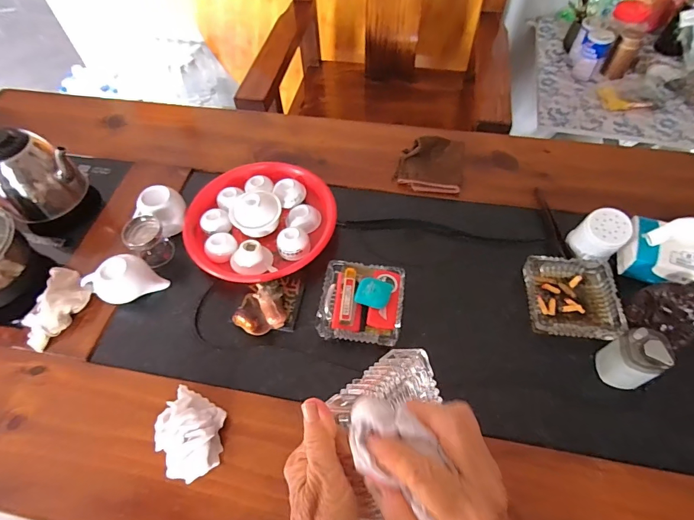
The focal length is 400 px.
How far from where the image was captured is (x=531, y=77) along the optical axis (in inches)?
59.54

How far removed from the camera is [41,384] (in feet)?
1.849

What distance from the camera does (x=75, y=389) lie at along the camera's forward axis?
1.830ft

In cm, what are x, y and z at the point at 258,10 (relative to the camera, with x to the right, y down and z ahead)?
(-34.2, -96.2, 153.2)

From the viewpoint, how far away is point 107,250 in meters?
0.780

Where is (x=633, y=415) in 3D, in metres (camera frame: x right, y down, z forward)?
(0.369, 0.200, 0.511)

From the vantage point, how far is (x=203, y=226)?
2.252 feet

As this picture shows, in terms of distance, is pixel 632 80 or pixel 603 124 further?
pixel 632 80

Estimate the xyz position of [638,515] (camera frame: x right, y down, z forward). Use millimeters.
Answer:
(333, 293, 454)

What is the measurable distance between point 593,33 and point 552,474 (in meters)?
1.150

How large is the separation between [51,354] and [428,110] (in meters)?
1.285

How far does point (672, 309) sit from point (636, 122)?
734 millimetres

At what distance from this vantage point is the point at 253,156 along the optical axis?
2.617 feet

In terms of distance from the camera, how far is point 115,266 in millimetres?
604

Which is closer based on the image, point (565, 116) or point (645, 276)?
point (645, 276)

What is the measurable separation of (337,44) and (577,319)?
139.5 cm

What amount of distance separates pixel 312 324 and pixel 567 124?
2.966 ft

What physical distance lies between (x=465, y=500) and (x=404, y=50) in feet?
4.541

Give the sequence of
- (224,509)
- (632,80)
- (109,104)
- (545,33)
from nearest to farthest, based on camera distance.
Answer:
1. (224,509)
2. (109,104)
3. (632,80)
4. (545,33)

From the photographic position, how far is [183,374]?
0.563 meters

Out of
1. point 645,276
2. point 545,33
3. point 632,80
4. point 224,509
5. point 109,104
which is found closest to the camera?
point 224,509

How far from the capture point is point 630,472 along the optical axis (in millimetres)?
470

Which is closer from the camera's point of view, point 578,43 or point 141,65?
point 578,43
